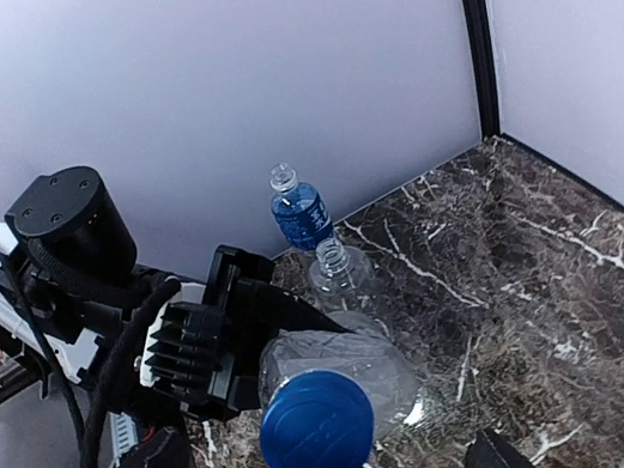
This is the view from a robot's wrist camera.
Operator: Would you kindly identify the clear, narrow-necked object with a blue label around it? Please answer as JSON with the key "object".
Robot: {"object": "plastic bottle"}
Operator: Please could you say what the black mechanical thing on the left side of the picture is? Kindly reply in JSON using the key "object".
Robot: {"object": "robot gripper"}
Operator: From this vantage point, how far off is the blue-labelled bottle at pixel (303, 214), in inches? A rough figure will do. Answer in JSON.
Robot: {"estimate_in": 19}
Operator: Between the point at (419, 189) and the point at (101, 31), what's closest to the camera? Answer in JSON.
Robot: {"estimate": "point at (101, 31)"}
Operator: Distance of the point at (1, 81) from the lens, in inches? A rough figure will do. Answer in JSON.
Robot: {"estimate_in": 16}
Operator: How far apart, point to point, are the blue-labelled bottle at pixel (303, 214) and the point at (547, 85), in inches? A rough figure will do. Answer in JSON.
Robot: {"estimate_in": 18}
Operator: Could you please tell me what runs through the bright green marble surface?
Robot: Pale veins, but the marble is dark brown.
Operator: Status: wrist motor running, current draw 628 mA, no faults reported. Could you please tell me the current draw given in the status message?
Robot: The current draw is 628 mA.
